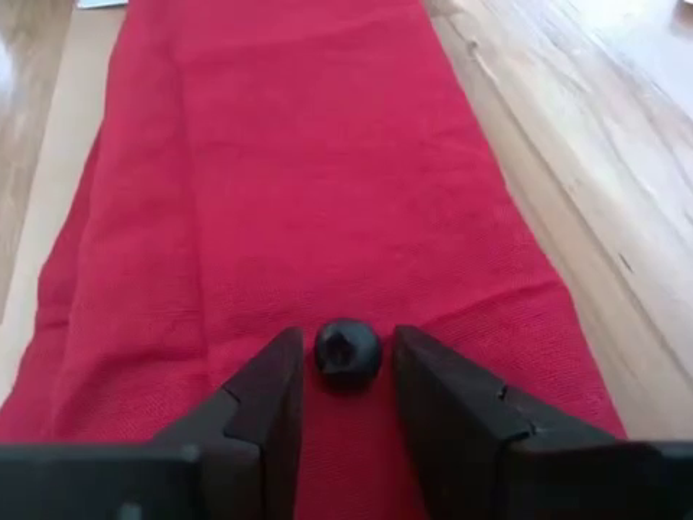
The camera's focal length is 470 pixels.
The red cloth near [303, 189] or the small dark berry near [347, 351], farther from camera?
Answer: red cloth
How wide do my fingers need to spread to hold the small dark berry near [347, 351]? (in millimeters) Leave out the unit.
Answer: 14
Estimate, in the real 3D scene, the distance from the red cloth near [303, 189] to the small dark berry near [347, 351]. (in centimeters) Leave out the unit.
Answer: 5.5
